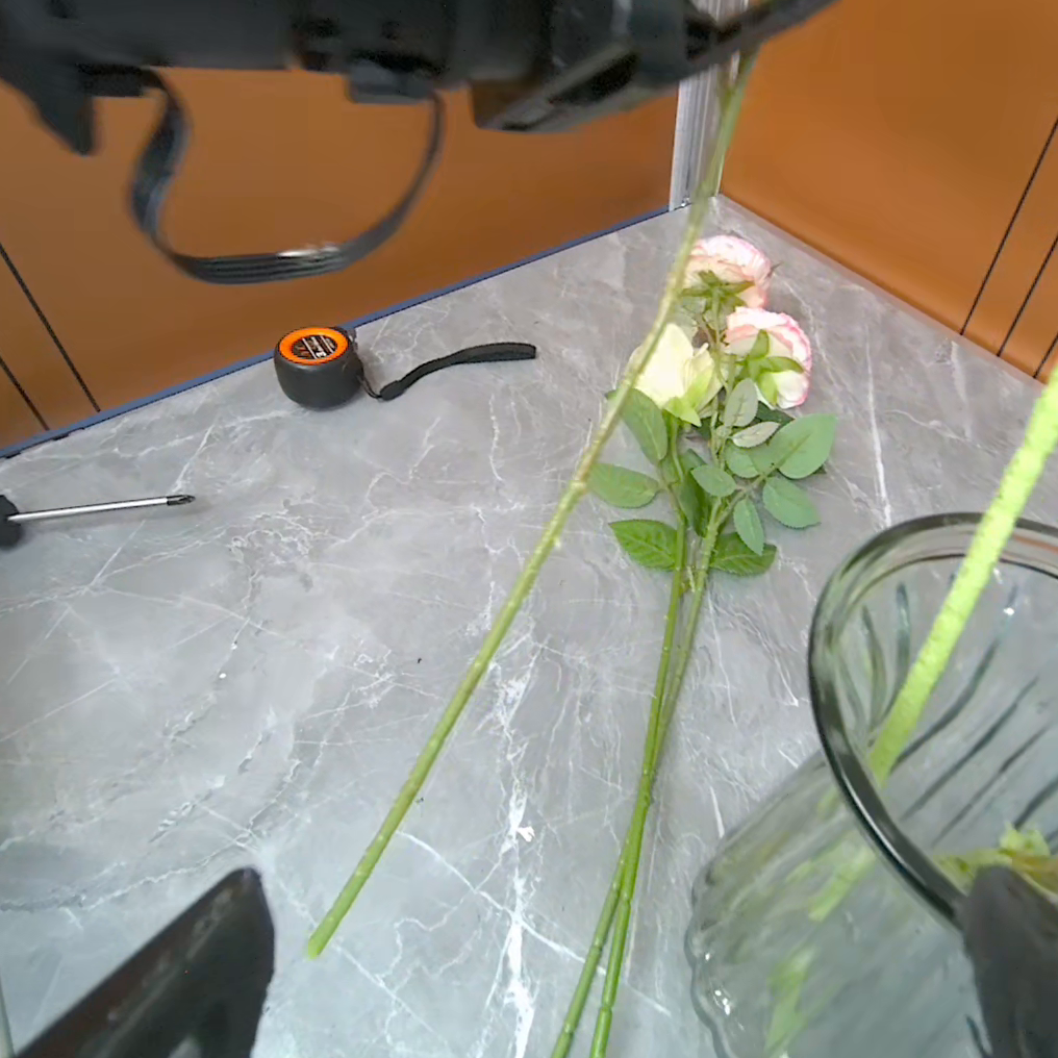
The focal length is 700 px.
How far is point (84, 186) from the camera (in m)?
0.47
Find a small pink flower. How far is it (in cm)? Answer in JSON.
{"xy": [721, 254], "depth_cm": 50.4}
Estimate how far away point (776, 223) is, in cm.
76.7
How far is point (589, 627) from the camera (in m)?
0.40
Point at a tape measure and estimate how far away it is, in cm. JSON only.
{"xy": [319, 368], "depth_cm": 48.6}
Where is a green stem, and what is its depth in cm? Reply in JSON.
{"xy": [603, 428], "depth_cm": 49.7}
